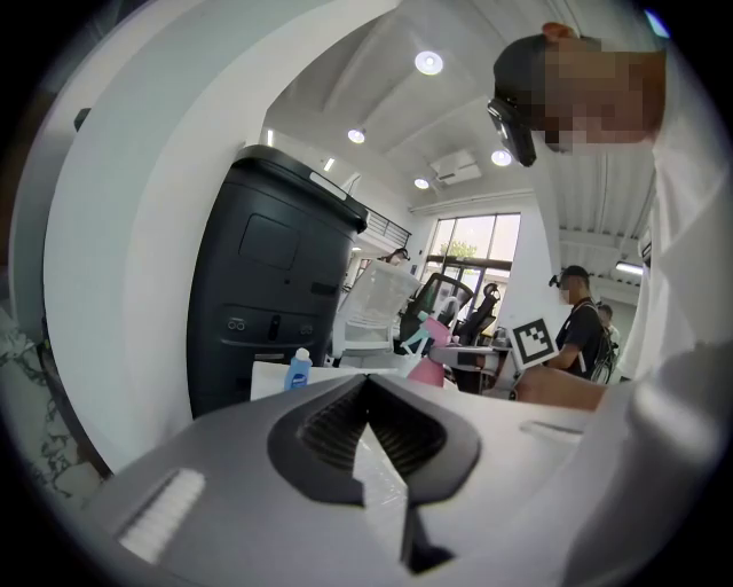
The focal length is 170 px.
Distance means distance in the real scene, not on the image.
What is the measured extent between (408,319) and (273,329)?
85.2 cm

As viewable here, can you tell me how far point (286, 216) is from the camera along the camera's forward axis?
1.444ft

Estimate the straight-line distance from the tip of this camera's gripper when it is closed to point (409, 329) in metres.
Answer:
1.07

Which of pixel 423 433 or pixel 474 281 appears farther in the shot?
pixel 474 281

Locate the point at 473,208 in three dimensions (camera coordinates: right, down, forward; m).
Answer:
(3.433, -2.775, 4.843)

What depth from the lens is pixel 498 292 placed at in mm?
1444

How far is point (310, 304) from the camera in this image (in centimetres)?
57.0

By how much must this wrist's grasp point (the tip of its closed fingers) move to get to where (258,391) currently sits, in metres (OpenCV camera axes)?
(-0.238, 0.153, 0.182)

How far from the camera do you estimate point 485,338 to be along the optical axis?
3701 millimetres

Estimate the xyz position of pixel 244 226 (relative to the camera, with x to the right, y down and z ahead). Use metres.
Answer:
(-0.323, -0.171, 0.374)

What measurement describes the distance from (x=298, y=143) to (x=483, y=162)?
215.63 inches

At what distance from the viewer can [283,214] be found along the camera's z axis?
433 mm

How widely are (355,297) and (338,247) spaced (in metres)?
0.32

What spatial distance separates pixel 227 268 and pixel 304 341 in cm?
34.4

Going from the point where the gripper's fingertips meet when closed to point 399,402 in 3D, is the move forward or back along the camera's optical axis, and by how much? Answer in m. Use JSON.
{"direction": "back", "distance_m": 0.032}

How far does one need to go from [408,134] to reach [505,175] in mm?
2940

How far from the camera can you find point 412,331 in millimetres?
1132

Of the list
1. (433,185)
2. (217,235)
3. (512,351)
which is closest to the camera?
(512,351)

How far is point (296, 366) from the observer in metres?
0.34

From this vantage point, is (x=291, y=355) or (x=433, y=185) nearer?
(x=291, y=355)

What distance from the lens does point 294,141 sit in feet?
13.33

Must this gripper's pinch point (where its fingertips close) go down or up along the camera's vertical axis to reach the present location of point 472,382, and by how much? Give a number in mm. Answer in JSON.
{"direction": "down", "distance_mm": 97}

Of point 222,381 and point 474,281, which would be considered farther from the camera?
point 474,281

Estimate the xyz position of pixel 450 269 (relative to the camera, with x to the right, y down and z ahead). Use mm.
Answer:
(2814, -769, 5611)

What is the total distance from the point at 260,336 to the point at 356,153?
6452mm

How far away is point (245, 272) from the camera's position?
1.321 feet

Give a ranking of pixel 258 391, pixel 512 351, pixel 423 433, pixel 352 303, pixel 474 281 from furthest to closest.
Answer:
pixel 474 281
pixel 352 303
pixel 258 391
pixel 512 351
pixel 423 433
